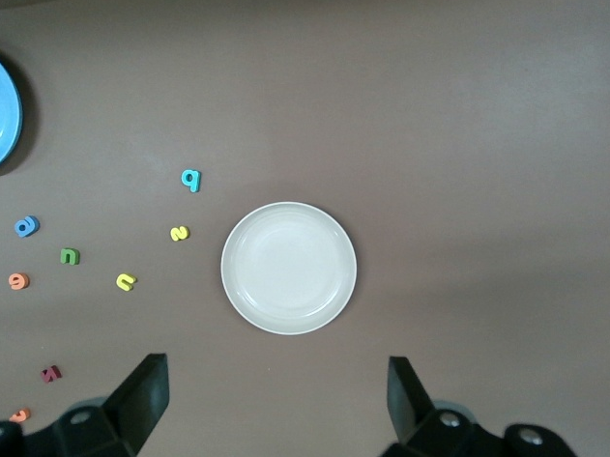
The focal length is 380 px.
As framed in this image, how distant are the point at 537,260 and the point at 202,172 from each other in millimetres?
521

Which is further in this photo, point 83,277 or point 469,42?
point 83,277

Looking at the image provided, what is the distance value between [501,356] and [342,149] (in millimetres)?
403

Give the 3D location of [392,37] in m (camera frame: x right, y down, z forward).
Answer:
(0.125, -0.273, 0.529)

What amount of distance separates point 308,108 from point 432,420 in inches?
19.58

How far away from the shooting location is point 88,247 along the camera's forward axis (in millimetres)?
583

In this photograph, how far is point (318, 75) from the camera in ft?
1.768

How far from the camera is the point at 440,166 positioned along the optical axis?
0.547 meters

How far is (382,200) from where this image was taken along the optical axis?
55.6 centimetres

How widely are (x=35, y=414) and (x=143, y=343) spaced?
229mm

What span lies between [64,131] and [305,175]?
0.373 meters

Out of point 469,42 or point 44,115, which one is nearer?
point 469,42

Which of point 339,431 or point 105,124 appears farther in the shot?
point 339,431

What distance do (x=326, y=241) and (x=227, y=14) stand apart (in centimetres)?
35.7

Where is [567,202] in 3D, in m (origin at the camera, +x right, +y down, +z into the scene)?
(0.388, -0.039, 0.546)

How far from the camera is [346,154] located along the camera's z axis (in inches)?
21.67

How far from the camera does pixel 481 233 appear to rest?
0.556 m

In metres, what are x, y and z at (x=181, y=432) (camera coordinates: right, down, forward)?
(-0.204, 0.337, 0.614)

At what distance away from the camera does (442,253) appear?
562mm

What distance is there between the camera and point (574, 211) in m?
0.547

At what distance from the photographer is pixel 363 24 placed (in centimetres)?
52.9
